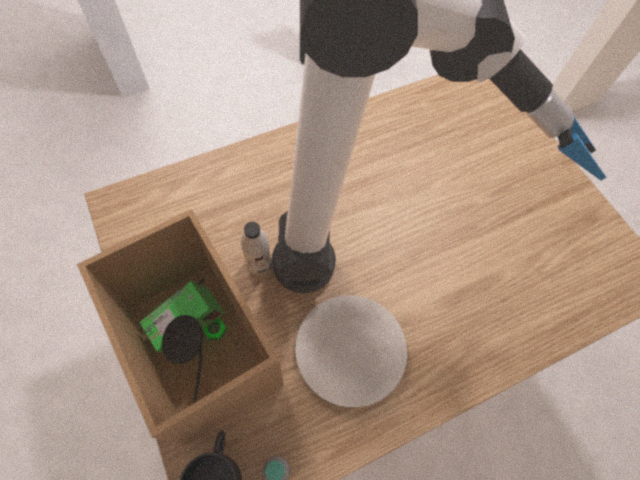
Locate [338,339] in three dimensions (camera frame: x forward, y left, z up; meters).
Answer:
(0.914, -0.037, -0.198)

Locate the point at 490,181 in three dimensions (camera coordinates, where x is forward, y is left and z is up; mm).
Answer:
(1104, -410, 141)

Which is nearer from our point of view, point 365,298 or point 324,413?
point 324,413

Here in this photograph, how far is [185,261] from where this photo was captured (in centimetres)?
89.8

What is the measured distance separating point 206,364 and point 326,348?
234 millimetres

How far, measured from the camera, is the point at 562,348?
929 mm

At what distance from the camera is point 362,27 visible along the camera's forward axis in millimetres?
392

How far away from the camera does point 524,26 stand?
2.347m

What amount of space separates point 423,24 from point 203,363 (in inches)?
27.59

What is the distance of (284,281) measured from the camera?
0.933 metres

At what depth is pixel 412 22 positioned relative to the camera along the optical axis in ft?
1.276

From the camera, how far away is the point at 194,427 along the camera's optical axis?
2.406 ft

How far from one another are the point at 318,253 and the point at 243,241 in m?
0.144

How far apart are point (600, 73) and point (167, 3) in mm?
2035

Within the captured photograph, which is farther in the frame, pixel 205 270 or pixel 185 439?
pixel 205 270

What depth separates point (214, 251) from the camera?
0.752 metres

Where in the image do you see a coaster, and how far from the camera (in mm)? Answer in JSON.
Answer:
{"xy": [182, 339], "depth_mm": 807}

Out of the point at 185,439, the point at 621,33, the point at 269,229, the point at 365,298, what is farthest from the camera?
the point at 621,33
